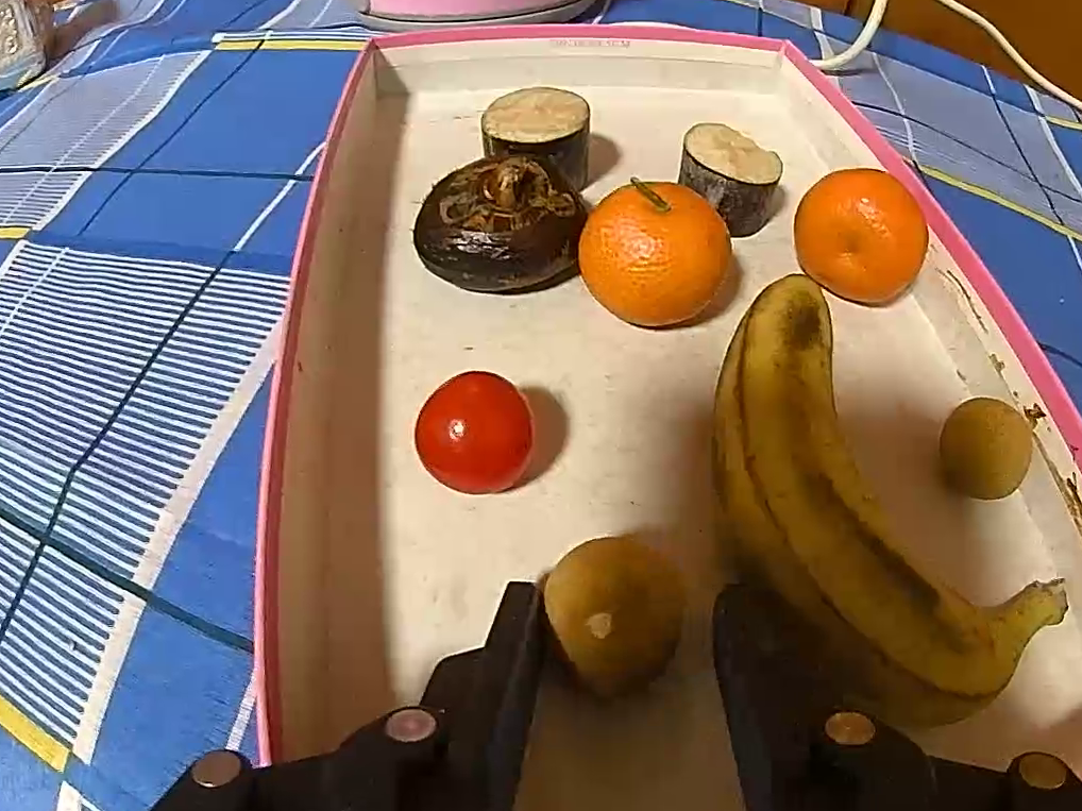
> If a plate must go to the left of both the red tomato @ x=473, y=434 and the brown-green round fruit @ x=987, y=434 in the image, which one must it go beside, the brown-green round fruit @ x=987, y=434 or the red tomato @ x=473, y=434?
the red tomato
> If the brown-green round fruit @ x=987, y=434 and the red tomato @ x=473, y=434 swapped places, which way would the brown-green round fruit @ x=987, y=434 have to move across the image, left or right?
left
